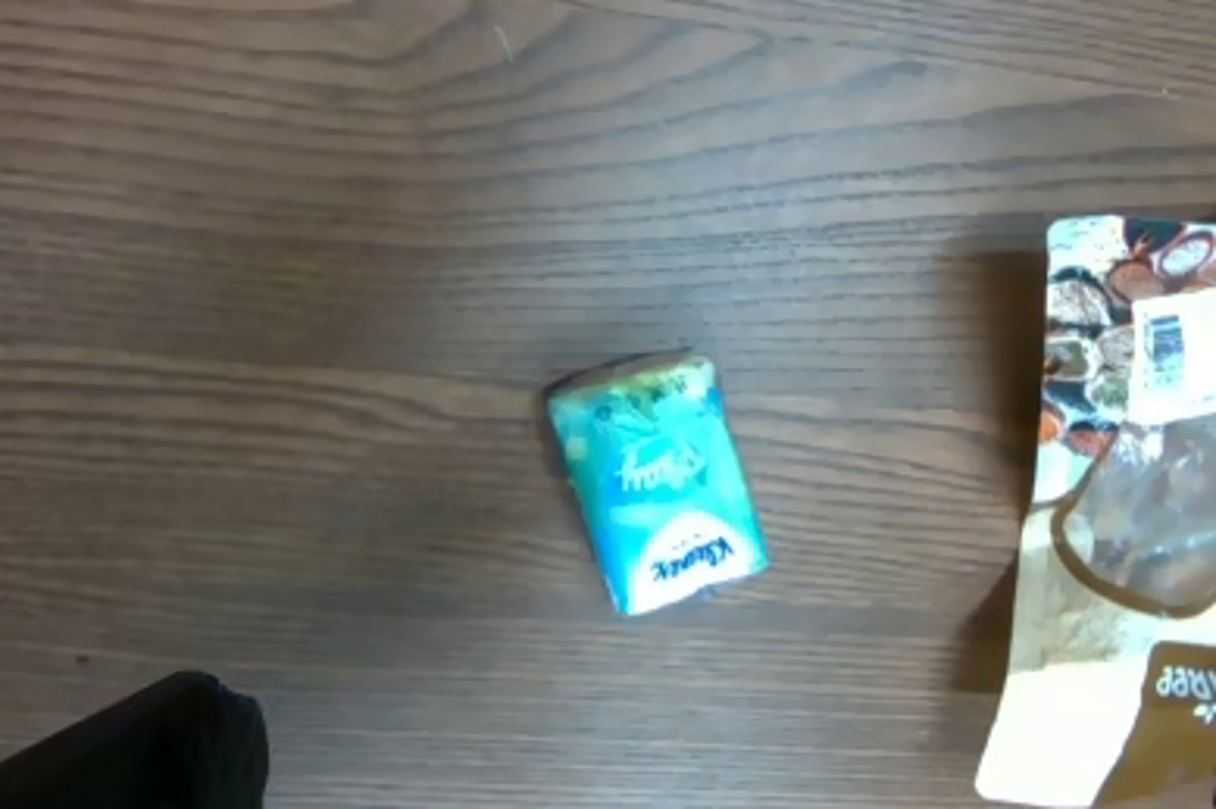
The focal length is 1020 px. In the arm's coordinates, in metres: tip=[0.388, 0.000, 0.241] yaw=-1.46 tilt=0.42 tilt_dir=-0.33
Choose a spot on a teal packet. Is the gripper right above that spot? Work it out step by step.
Teal packet: pixel (642, 426)
Spot straight below the gripper: (595, 436)
Gap right in the image: about 0.013 m
Gap up in the image: about 0.004 m
Image right, in the arm's axes = (cos(yaw), sin(yaw)) = (cos(-1.46), sin(-1.46)) = (0.111, -0.994)
Image up, in the arm's axes = (-sin(yaw), cos(yaw)) = (0.994, 0.111)
Move = gap right * image right + gap up * image up = 0.013 * (0.111, -0.994) + 0.004 * (0.994, 0.111) = (0.005, -0.012) m
Target = tip + move = (0.388, 0.000) + (0.005, -0.012) = (0.393, -0.012) m
Length of the move = sqrt(0.005^2 + (-0.012)^2) = 0.013 m
Lined up (within 0.02 m)? 0.013 < 0.02, so yes
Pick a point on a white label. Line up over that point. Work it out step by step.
White label: pixel (1198, 360)
Spot straight below the gripper: (595, 436)
Gap right in the image: about 0.183 m
Gap up in the image: about 0.024 m
Image right, in the arm's axes = (cos(yaw), sin(yaw)) = (cos(-1.46), sin(-1.46)) = (0.111, -0.994)
Image up, in the arm's axes = (-sin(yaw), cos(yaw)) = (0.994, 0.111)
Move = gap right * image right + gap up * image up = 0.183 * (0.111, -0.994) + 0.024 * (0.994, 0.111) = (0.044, -0.179) m
Target = tip + move = (0.388, 0.000) + (0.044, -0.179) = (0.432, -0.179) m
Length of the move = sqrt(0.044^2 + (-0.179)^2) = 0.184 m
Lined up to begin with (within 0.02 m)? 0.184 >= 0.02, so no
